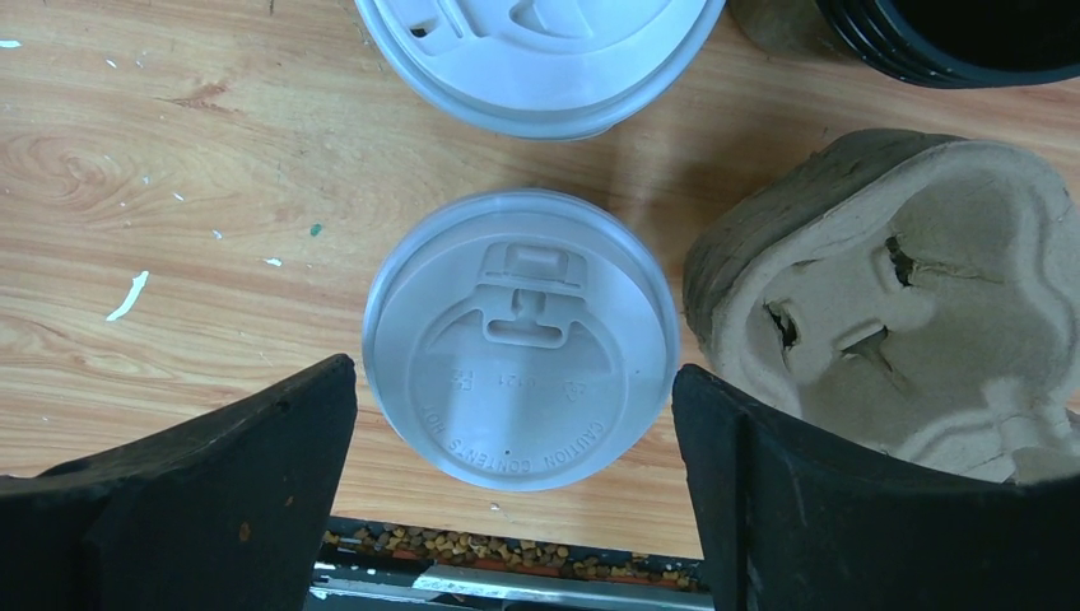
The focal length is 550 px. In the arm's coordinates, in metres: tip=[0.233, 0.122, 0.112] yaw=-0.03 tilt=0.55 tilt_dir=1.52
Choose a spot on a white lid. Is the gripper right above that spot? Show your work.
White lid: at (522, 318)
Spot straight below the gripper: (512, 368)
Offset right in the image ≈ 0.004 m
Offset up in the image ≈ 0.015 m
Image right, in the arm's axes = (cos(yaw), sin(yaw)) = (cos(-0.03), sin(-0.03)) = (1.000, -0.030)
Image up, in the arm's axes = (-sin(yaw), cos(yaw)) = (0.030, 1.000)
Move = offset right × image right + offset up × image up = 0.004 × (1.000, -0.030) + 0.015 × (0.030, 1.000) = (0.004, 0.015) m
Goal = tip + move = (0.233, 0.122) + (0.004, 0.015) = (0.237, 0.137) m
Length of the move = √(0.004² + 0.015²) = 0.016 m
Lined up (within 0.02 m)? 0.016 < 0.02, so yes
